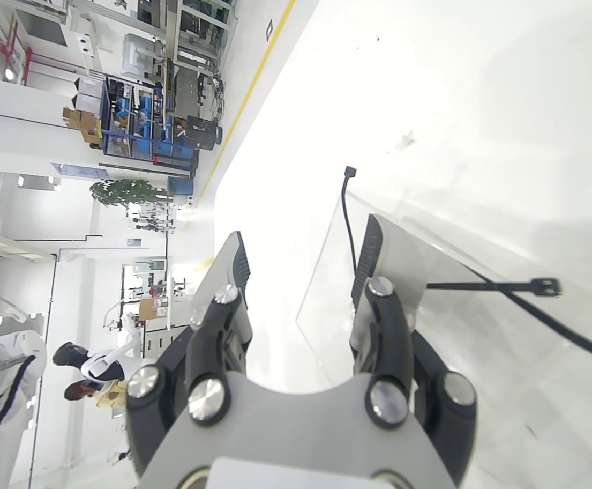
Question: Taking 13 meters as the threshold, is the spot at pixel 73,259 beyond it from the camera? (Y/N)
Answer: N

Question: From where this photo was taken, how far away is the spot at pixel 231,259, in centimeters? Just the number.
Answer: 10.6

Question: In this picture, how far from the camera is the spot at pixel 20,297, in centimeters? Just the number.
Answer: 549.5

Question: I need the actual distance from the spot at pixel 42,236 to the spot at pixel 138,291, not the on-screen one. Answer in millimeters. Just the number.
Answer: 2377

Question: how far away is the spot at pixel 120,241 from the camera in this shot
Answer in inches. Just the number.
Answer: 234.4

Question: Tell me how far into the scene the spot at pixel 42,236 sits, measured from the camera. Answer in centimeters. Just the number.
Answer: 547.3

